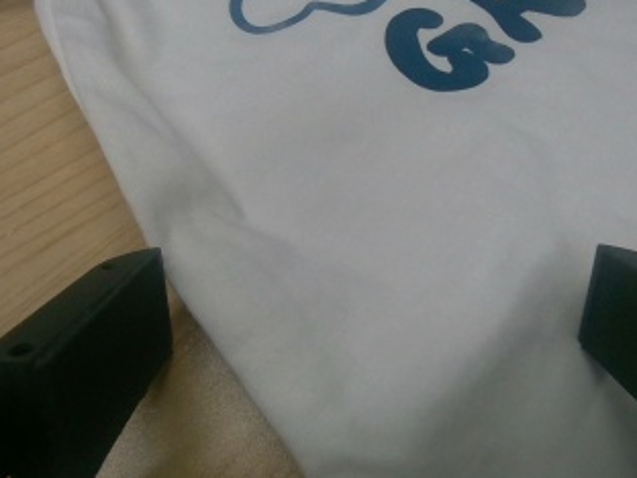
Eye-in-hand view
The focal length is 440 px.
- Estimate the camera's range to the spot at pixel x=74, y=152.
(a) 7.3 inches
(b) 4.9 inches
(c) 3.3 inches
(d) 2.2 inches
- (b) 4.9 inches
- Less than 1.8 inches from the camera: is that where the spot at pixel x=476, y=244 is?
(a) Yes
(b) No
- (b) No
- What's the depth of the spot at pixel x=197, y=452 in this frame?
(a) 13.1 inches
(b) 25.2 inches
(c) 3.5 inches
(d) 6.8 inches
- (c) 3.5 inches
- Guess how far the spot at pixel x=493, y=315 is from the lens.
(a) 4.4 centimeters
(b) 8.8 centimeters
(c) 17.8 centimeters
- (b) 8.8 centimeters
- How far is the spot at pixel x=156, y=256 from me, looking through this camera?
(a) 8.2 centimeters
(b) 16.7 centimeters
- (a) 8.2 centimeters
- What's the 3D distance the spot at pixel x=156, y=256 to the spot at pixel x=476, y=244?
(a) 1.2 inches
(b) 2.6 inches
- (b) 2.6 inches
